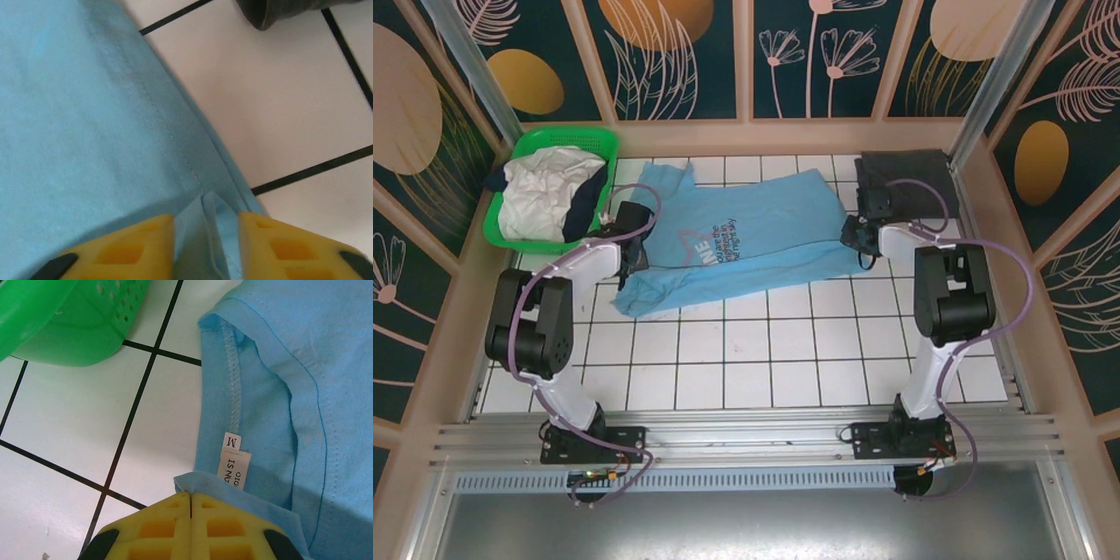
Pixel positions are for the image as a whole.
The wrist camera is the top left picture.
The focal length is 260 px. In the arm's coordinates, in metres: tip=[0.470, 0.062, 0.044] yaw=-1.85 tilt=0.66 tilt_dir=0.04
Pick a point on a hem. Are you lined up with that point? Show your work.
Hem: pixel (206, 224)
Spot straight below the gripper: (209, 223)
Offset right in the image: about -0.001 m
Offset up in the image: about 0.000 m
Image right, in the arm's axes = (cos(yaw), sin(yaw)) = (cos(-1.85), sin(-1.85)) = (-0.276, -0.961)
Image up, in the arm's axes = (-sin(yaw), cos(yaw)) = (0.961, -0.276)
Move = offset right * image right + offset up * image up = -0.001 * (-0.276, -0.961) + 0.000 * (0.961, -0.276) = (0.000, 0.001) m
New position = tip + move = (0.470, 0.062) + (0.000, 0.001) = (0.470, 0.063) m
Distance to move = sqrt(0.000^2 + 0.001^2) = 0.001 m
Lined up (within 0.02 m)? 0.001 < 0.02, so yes
